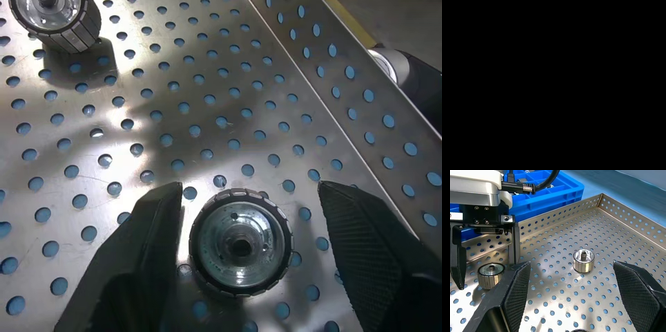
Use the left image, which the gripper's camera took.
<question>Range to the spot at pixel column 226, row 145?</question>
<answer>Maybe 13 centimeters.</answer>
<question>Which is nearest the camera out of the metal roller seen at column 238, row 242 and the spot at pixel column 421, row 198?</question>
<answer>Looks like the metal roller seen at column 238, row 242.</answer>
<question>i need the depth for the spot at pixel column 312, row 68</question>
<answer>About 15 centimeters from the camera.</answer>
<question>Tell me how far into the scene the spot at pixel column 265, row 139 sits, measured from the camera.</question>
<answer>Maybe 13 centimeters.</answer>
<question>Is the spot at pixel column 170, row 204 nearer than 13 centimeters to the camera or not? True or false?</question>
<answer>true</answer>
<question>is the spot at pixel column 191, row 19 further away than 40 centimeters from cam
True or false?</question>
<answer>false</answer>
